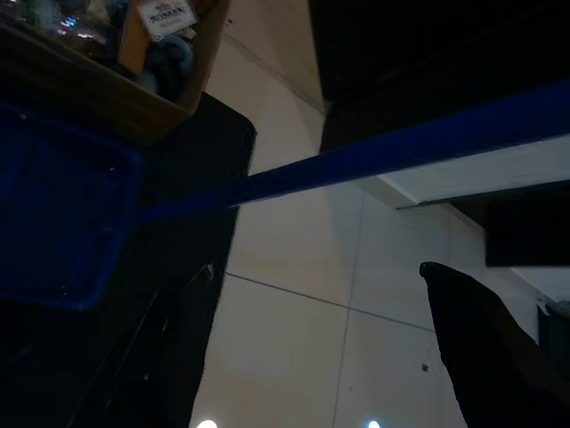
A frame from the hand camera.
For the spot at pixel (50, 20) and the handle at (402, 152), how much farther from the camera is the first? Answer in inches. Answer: 11.6 inches
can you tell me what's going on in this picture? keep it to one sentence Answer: a dim view from a gripper looking down at a pale tiled floor, with a long pole running across and an open box of items in the corner.
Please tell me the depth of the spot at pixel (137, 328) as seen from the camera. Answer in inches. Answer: 3.0 inches
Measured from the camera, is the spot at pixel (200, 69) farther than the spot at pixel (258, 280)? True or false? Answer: false
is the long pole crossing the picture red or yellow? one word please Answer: blue
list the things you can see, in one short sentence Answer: there's a long pole, a tray-like plastic piece, an open cardboard box with items in it, a dark surface, floor tiles and dark gripper fingers.
